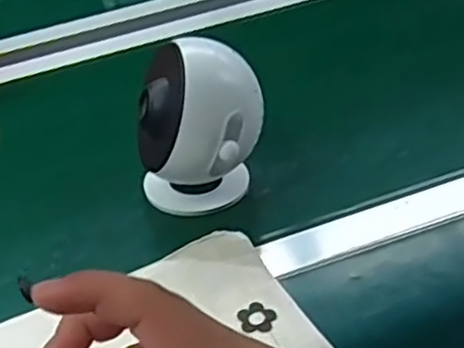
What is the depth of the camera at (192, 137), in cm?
56.9
